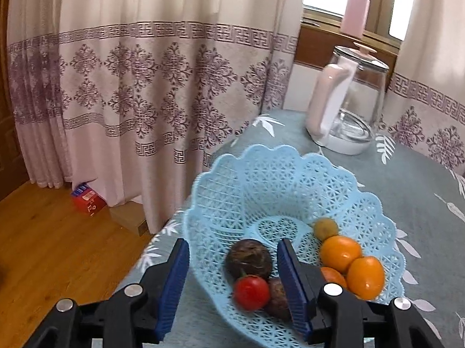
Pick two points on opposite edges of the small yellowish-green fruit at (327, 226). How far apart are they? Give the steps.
True size ≈ 2.7 cm
Opposite edges: (313, 234), (336, 222)
Size in the image = √((336 − 313)² + (234 − 222)²) = 26 px
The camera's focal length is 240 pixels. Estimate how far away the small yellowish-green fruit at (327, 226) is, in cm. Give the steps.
Distance = focal length × true size ÷ size in the image = 240 × 2.7 ÷ 26 = 24.9 cm
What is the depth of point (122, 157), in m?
0.949
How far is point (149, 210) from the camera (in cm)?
95.1
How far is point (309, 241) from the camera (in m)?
0.245
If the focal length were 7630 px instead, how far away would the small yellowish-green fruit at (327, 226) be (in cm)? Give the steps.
Distance = focal length × true size ÷ size in the image = 7630 × 2.7 ÷ 26 = 792.3 cm
